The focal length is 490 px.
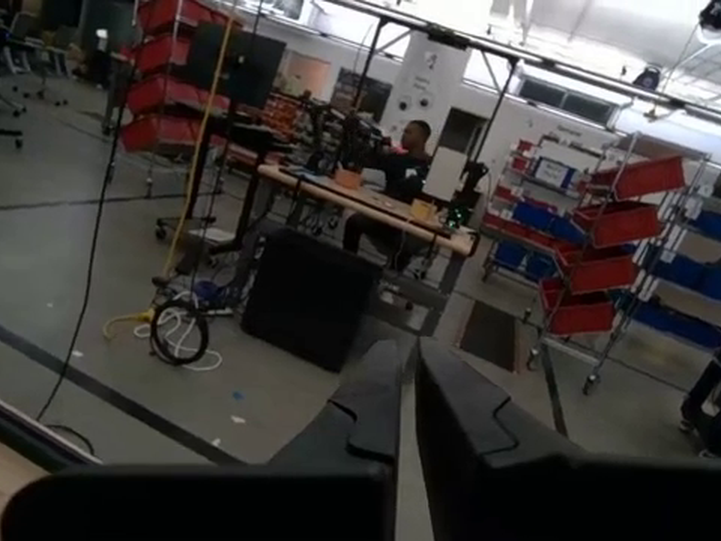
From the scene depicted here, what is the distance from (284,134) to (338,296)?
1348mm

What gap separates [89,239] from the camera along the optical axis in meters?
2.92

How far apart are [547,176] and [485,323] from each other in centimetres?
176.2

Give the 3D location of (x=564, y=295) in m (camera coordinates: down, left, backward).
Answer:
(0.176, -1.440, -3.504)

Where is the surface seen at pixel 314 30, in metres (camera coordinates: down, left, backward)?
(-2.310, 0.443, -4.707)

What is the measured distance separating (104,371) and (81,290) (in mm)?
676

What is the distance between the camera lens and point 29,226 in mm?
2797

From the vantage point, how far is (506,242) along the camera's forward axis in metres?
5.05

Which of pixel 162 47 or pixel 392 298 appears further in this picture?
pixel 162 47

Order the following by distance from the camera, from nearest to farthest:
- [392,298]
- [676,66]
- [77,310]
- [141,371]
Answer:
[141,371]
[77,310]
[392,298]
[676,66]

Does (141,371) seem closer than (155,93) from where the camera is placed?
Yes

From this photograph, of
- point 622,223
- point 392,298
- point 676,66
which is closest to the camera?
point 392,298

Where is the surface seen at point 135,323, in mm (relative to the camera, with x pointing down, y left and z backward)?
(251, 1056, -2266)

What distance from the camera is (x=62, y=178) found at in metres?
3.65

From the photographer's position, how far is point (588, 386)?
352.9 cm

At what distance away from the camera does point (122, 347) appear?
81.33 inches

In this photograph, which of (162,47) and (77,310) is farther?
(162,47)

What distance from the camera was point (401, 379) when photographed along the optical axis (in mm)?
83

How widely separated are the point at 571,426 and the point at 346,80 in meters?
3.56

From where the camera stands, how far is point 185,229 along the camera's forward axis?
321.6cm

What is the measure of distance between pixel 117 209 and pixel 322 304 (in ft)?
6.66

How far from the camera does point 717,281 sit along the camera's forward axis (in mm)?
4569

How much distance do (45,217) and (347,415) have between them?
3.53m
